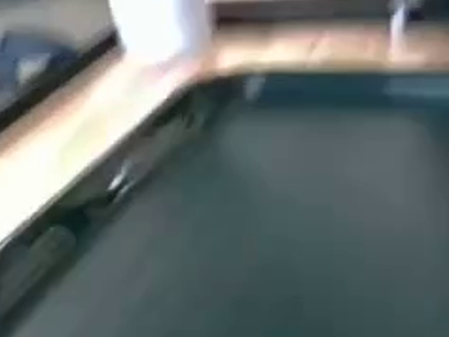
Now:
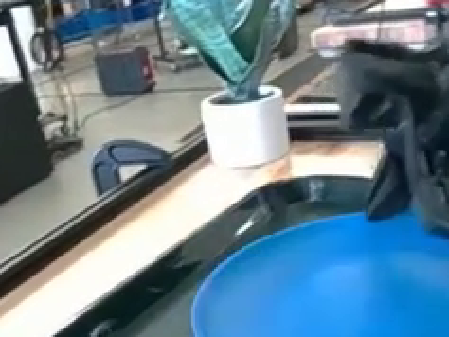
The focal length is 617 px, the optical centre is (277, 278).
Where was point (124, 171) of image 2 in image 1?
[23, 68]
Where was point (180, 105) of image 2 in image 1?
[79, 5]
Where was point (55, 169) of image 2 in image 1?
out of view
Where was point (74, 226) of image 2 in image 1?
out of view
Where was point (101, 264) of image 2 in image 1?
[10, 173]
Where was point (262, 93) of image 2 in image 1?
out of view
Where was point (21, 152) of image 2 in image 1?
out of view
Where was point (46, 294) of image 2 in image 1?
out of view
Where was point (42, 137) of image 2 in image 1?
out of view
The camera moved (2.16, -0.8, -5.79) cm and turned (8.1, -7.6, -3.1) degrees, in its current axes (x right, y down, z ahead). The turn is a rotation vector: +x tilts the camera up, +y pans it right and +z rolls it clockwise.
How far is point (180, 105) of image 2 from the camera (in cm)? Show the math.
Match in image 1: (79, 5)
Lens distortion: small
Corrected for the turn = (79, 5) rotated by (-8.1, 7.6, 3.1) degrees = (185, 103)
Shift in x = 185 - 180 = 5 px, too small to triangulate
Depth by eye ≈ 470.8 cm
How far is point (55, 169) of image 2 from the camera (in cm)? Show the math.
Match in image 1: out of view, so can't triangulate
Depth by eye ≈ 391.6 cm
